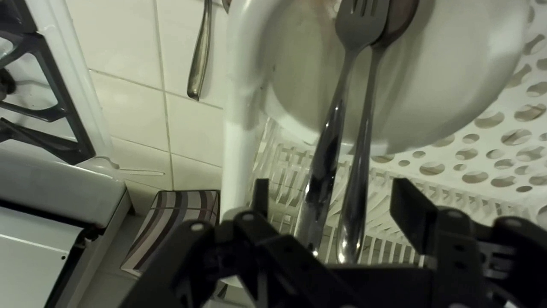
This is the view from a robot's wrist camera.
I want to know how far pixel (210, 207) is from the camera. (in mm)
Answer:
about 463 mm
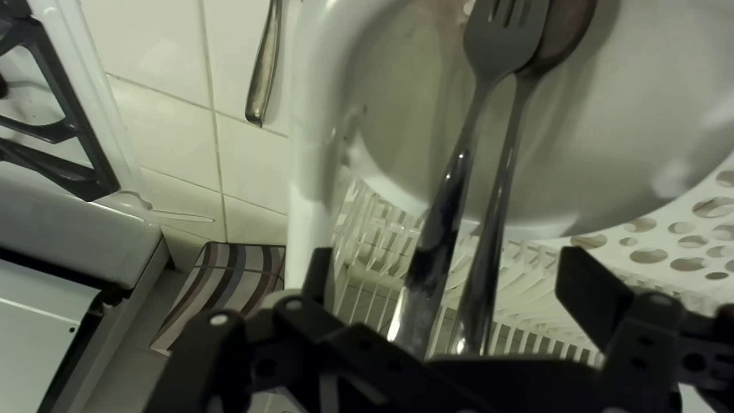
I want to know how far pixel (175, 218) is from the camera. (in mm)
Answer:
about 480 mm
